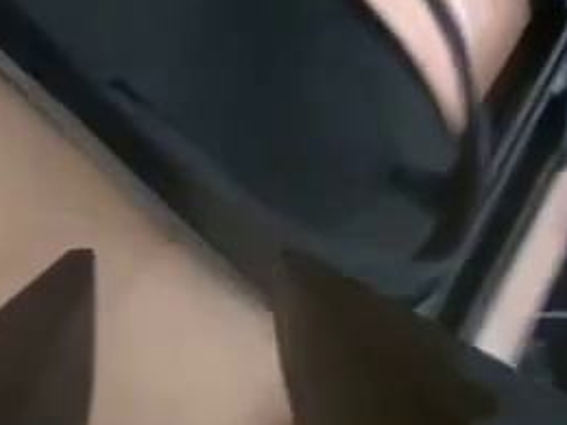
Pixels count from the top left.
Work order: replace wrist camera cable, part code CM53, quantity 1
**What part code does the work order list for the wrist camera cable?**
CM53

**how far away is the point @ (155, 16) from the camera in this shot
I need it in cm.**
16.2

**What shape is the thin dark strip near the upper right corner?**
It is long, narrow and curved.

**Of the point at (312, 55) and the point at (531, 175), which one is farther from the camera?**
point at (531, 175)

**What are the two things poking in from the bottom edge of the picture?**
Your gripper's fingers

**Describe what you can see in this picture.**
A blurry close-up shows a large, dark, flat object on a beige surface, with dark gripper fingers reaching in from below and a thin dark curved piece at the upper right.

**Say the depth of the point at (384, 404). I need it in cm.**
7.6

